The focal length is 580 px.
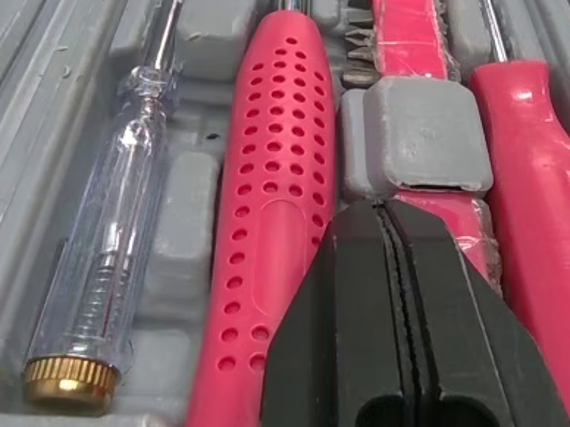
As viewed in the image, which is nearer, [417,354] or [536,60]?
[417,354]

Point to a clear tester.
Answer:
(115,217)

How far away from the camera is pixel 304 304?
2.88 inches

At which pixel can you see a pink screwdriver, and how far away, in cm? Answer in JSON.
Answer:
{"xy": [561, 264], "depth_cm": 9.6}

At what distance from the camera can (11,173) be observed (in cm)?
10.3

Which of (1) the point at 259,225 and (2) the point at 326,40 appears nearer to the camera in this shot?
(1) the point at 259,225

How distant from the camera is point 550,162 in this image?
109 millimetres

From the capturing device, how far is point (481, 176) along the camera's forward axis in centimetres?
10.9

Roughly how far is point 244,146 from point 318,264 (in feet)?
0.120

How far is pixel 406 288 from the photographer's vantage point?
6.9 centimetres

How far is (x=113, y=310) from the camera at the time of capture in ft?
0.305

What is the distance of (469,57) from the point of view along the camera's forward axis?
13.9cm

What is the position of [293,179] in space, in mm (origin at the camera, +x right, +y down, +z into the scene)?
(2, -6, 105)

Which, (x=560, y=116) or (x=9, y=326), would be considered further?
(x=560, y=116)

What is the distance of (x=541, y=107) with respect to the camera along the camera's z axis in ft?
0.389

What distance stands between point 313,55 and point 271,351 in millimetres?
77

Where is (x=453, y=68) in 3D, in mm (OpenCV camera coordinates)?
(41, -35, 135)

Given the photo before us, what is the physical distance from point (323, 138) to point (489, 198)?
35mm

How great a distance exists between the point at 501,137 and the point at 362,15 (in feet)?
0.166
